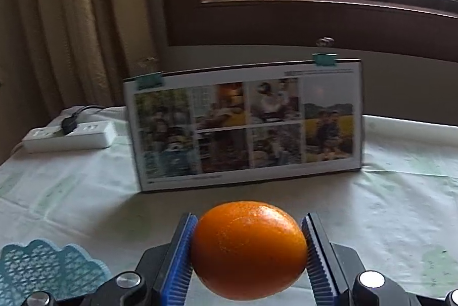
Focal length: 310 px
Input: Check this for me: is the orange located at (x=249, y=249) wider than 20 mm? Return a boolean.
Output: true
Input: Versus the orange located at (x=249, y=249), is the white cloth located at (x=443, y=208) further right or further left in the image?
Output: right
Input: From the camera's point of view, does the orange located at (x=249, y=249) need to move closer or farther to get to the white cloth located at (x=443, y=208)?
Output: farther
